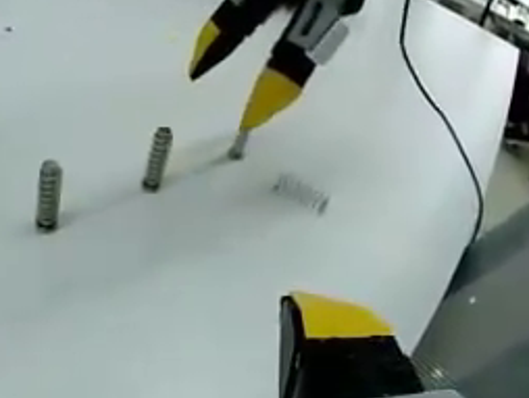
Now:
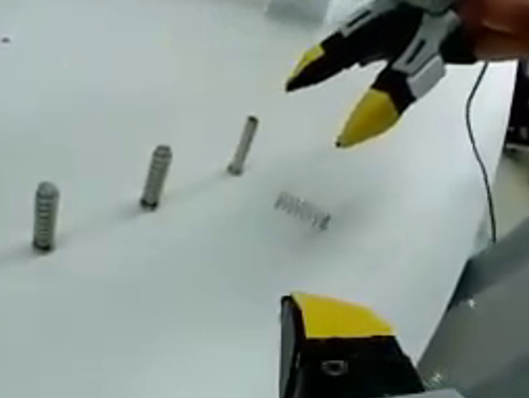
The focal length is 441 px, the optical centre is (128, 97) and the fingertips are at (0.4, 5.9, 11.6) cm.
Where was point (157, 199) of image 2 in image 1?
[158, 180]
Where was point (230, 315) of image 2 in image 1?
[228, 302]
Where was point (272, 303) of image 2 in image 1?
[272, 302]
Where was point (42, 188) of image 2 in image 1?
[46, 166]
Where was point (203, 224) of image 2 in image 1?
[203, 207]
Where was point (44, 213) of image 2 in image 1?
[48, 192]
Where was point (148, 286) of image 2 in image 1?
[150, 265]
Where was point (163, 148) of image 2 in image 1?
[164, 130]
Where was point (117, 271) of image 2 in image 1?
[119, 251]
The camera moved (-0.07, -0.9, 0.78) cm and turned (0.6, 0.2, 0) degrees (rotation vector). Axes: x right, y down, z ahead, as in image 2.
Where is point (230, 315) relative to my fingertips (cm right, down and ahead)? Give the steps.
In image 1: (228, 302)
Lens distortion: too large to triangulate
Depth by eye ≈ 26.7 cm
Right of the camera ≈ 6.9 cm
Down from the camera ≈ 14.8 cm
From the fingertips = (right, down, depth) - fingertips = (6.9, 14.8, 26.7) - (0.4, 5.9, 11.6) = (6.5, 8.9, 15.1) cm
Would the fingertips close on that exact spot? no
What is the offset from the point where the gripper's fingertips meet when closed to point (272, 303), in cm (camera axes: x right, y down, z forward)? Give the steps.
In image 1: (272, 302)
Lens distortion: too large to triangulate
Depth by eye ≈ 27.8 cm
Right of the camera ≈ 10.3 cm
Down from the camera ≈ 14.8 cm
From the fingertips = (right, down, depth) - fingertips = (10.3, 14.8, 27.8) - (0.4, 5.9, 11.6) = (9.9, 8.9, 16.2) cm
Would the fingertips close on that exact spot? no
